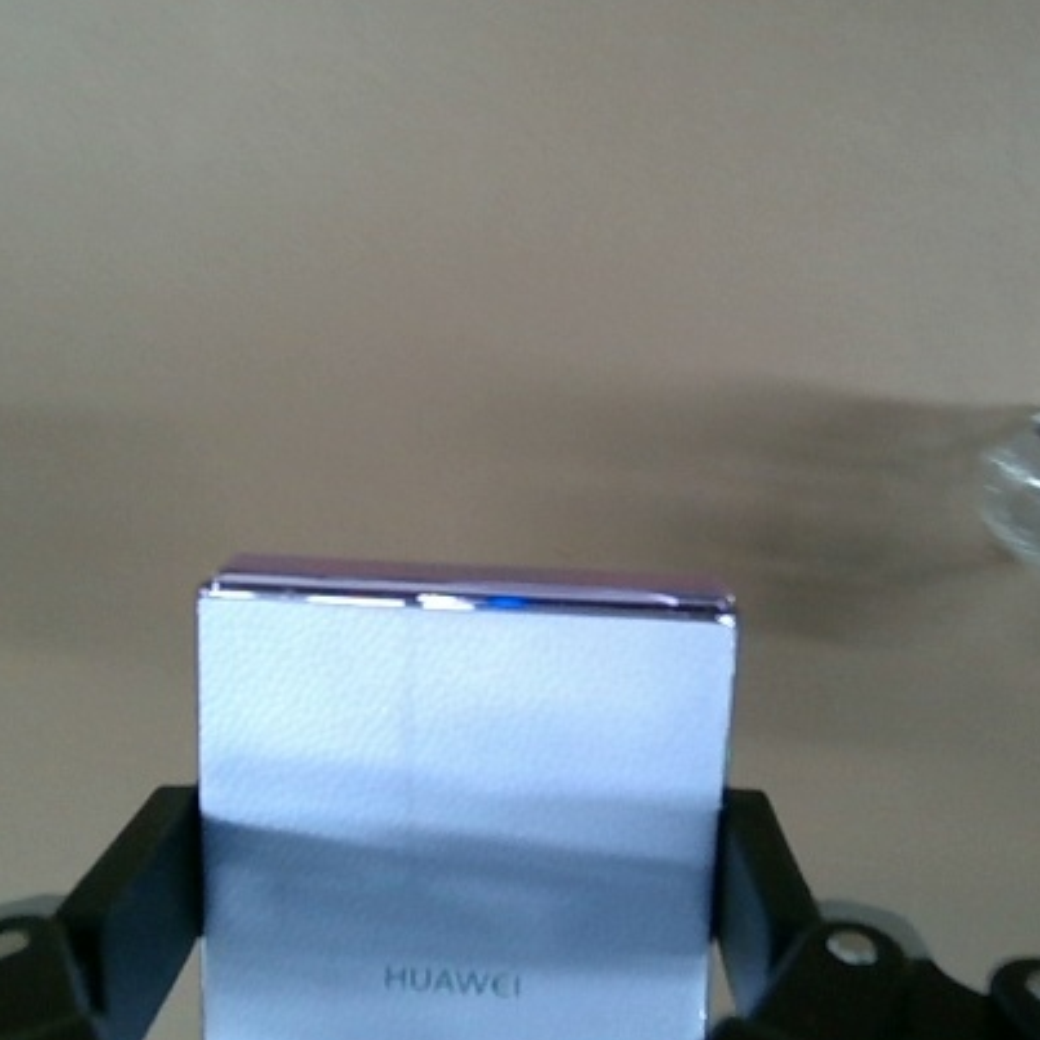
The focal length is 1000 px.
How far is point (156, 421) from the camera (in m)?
0.38
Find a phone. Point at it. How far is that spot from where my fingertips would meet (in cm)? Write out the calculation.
Where the fingertips would meet: pixel (469, 827), depth ≈ 16.4 cm
Phone: pixel (463, 767), depth ≈ 13.6 cm
Forward = object depth − fingertip depth = 13.6 − 16.4 = -2.8 cm
Right of the fingertips ≈ 0.1 cm
Down from the fingertips ≈ -1.8 cm
Distance = √(forward² + right² + down²) = √((-2.8)² + 0.1² + (-1.8)²) = 3.3 cm
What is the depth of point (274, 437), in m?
0.38
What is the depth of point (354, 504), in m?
0.39
